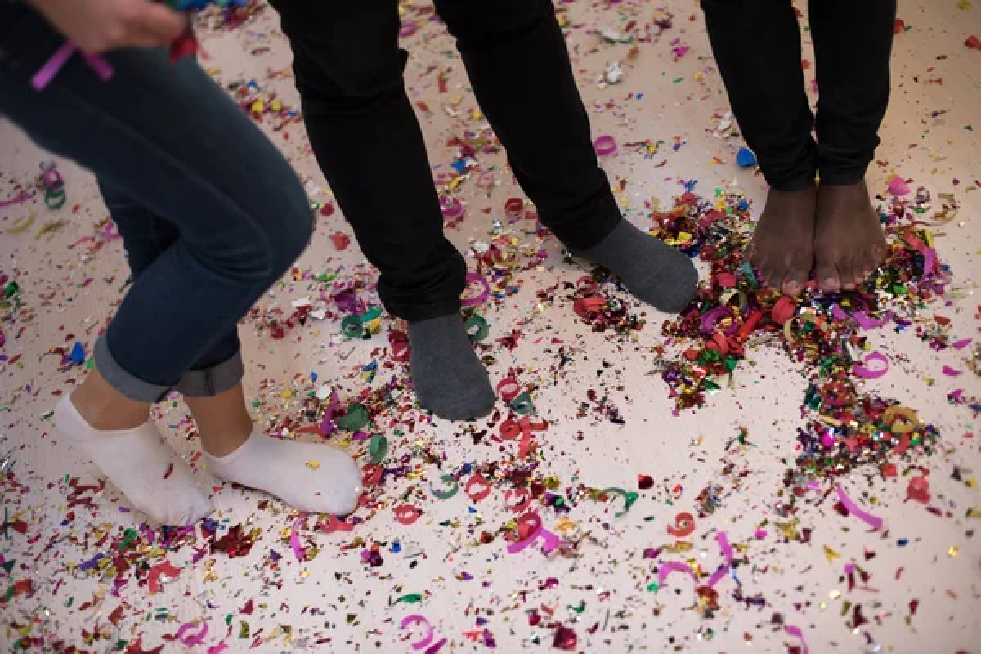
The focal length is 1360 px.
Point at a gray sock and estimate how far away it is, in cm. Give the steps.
Position in the image: (646, 267)
Edges: (600, 241), (694, 296)
Apparent span = sqrt((694 - 600)**2 + (296 - 241)**2) = 109 px
True span ~ 15.5 cm
Distance = focal length * true span / apparent span = 1360 * 15.5 / 109 = 193.4 cm
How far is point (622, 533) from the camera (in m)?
1.72
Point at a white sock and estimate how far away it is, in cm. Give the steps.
Position in the image: (138, 466)
Edges: (56, 407), (205, 515)
Apparent span = sqrt((205 - 56)**2 + (515 - 407)**2) = 184 px
True span ~ 24.1 cm
Distance = focal length * true span / apparent span = 1360 * 24.1 / 184 = 178.1 cm
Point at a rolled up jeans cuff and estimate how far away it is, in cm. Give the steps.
Position in the image: (125, 376)
Edges: (94, 353), (157, 401)
Apparent span = sqrt((157 - 94)**2 + (401 - 353)**2) = 79 px
True span ~ 9.5 cm
Distance = focal length * true span / apparent span = 1360 * 9.5 / 79 = 163.5 cm
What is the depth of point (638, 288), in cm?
194.8
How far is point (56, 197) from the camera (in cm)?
252.4
